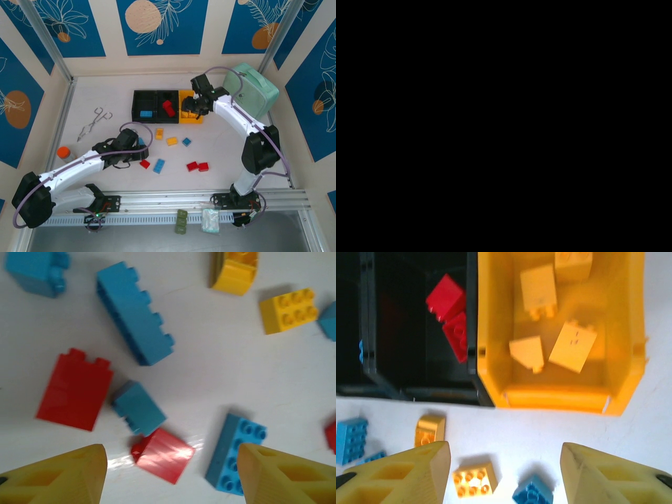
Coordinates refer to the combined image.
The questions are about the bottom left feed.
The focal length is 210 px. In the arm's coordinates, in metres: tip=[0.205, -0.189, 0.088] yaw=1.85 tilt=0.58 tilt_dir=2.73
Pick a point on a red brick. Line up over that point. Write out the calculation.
Red brick: pixel (163, 454)
Spot straight below the gripper: (146, 431)
Gap right in the picture ≈ 0.017 m
Gap up in the picture ≈ -0.023 m
Picture right, in the arm's axes = (cos(yaw), sin(yaw)) = (cos(1.85), sin(1.85)) = (-0.276, 0.961)
Picture up, in the arm's axes = (-sin(yaw), cos(yaw)) = (-0.961, -0.276)
Move = gap right · picture right + gap up · picture up = 0.017 · (-0.276, 0.961) + (-0.023) · (-0.961, -0.276) = (0.017, 0.023) m
New position = tip + move = (0.205, -0.189) + (0.017, 0.023) = (0.222, -0.166) m
Distance to move = √(0.017² + 0.023²) = 0.029 m
Lined up to begin with (within 0.02 m)? 0.029 ≥ 0.02, so no
